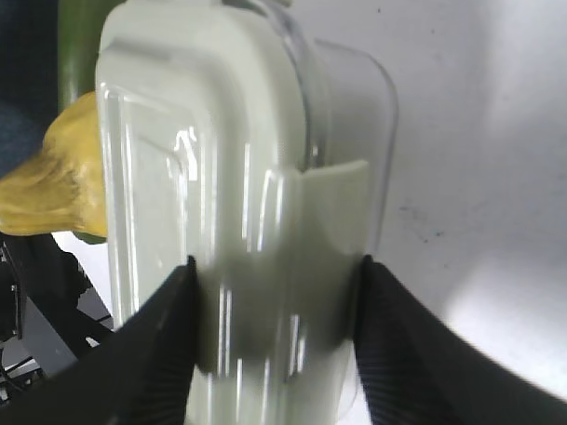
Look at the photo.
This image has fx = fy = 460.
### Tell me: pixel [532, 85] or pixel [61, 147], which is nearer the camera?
pixel [532, 85]

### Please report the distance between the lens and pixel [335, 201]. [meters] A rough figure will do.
0.09

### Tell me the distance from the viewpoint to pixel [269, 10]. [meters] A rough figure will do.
0.10

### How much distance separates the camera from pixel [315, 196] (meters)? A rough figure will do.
0.09

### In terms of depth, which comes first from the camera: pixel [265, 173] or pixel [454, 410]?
pixel [454, 410]

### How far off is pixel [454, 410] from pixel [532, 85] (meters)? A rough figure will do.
0.08

